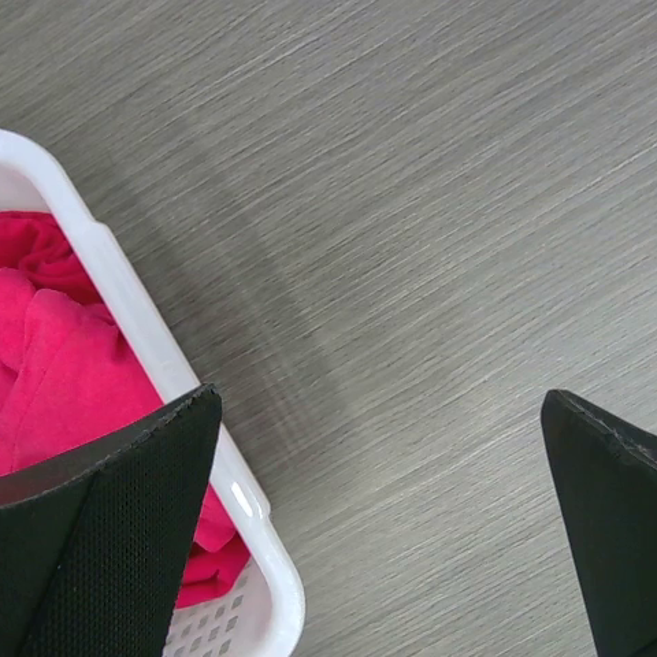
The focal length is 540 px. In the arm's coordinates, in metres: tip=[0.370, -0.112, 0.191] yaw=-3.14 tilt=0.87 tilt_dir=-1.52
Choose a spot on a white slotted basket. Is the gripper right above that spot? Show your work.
White slotted basket: pixel (6, 171)
Spot straight below the gripper: (403, 358)
Gap right in the image ~ -0.166 m
Gap up in the image ~ 0.084 m
Image right, in the arm's axes = (cos(yaw), sin(yaw)) = (cos(-3.14), sin(-3.14)) = (-1.000, -0.002)
Image up, in the arm's axes = (-sin(yaw), cos(yaw)) = (0.002, -1.000)
Move = gap right * image right + gap up * image up = -0.166 * (-1.000, -0.002) + 0.084 * (0.002, -1.000) = (0.166, -0.084) m
New position = tip + move = (0.370, -0.112) + (0.166, -0.084) = (0.536, -0.196) m
Distance to move = sqrt(0.166**2 + (-0.084)**2) = 0.186 m
Lined up (within 0.02 m)? 0.186 >= 0.02, so no
